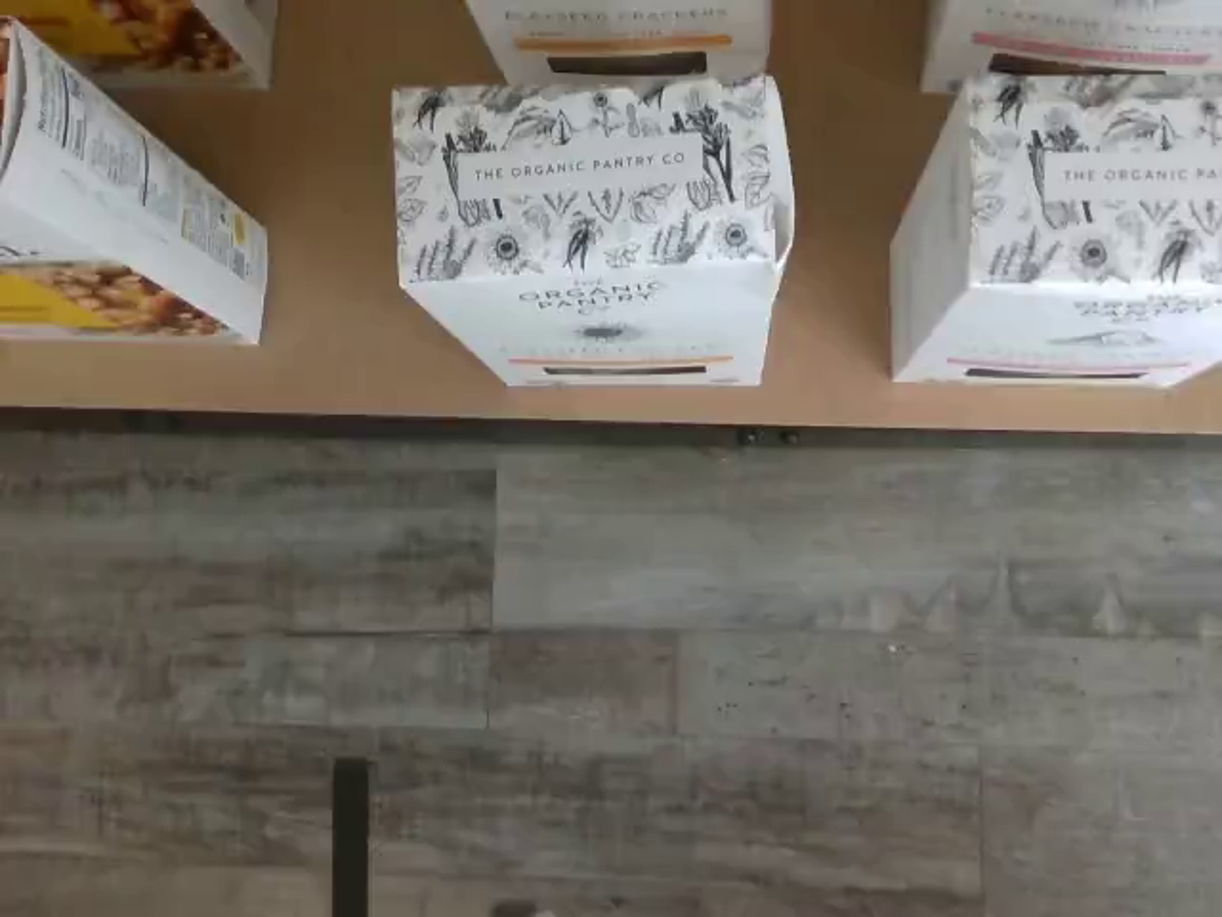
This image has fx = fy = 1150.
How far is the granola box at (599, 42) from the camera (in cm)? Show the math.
Actual size ≈ 12.0 cm
Edge pixels: (487, 42), (770, 42)
Apparent size = 770 − 487 = 283 px
Distance = focal length × actual size / apparent size = 1150 × 12.0 / 283 = 48.8 cm
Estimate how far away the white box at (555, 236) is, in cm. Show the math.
Actual size ≈ 12.3 cm
Edge pixels: (400, 242), (793, 229)
Apparent size = √((793 − 400)² + (242 − 229)²) = 393 px
Distance = focal length × actual size / apparent size = 1150 × 12.3 / 393 = 36.0 cm
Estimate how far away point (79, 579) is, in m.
0.626
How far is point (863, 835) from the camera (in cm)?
57.0
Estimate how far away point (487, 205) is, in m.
0.358
